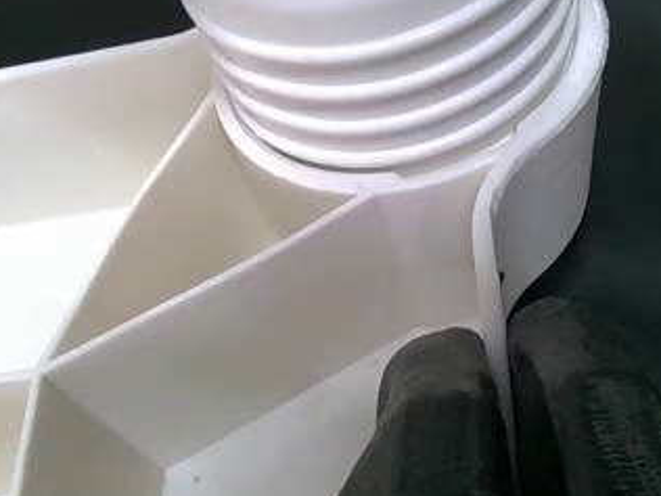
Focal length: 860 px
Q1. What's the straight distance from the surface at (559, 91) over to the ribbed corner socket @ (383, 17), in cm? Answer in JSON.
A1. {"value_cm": 2.9}

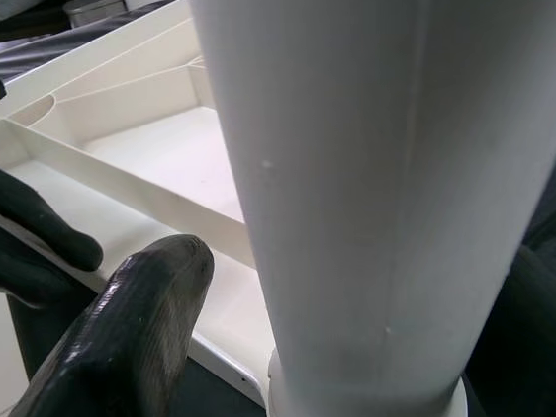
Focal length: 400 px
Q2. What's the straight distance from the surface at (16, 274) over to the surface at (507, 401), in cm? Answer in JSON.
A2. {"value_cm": 15.9}

